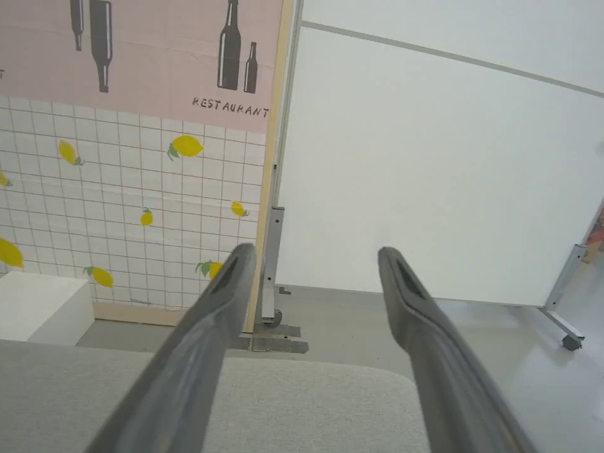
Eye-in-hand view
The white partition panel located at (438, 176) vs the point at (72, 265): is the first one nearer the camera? No.
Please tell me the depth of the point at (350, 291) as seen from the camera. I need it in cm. Approximately 112.7 cm.
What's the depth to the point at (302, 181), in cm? Approximately 95.8 cm.
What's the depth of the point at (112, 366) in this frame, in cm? Approximately 38.7 cm.
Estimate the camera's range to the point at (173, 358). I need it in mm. Approximately 68 mm.
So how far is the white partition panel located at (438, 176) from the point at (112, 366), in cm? Approximately 94.3 cm.
